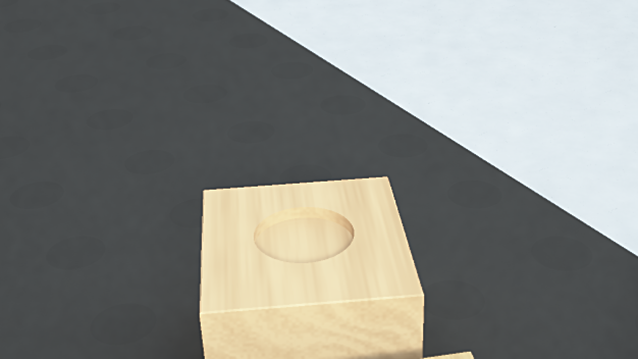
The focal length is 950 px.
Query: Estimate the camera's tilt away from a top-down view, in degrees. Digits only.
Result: 60
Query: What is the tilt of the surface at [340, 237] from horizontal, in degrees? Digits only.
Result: 0
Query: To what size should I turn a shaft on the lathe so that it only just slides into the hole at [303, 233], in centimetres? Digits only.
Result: 4
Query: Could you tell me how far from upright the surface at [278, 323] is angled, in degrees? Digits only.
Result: 0
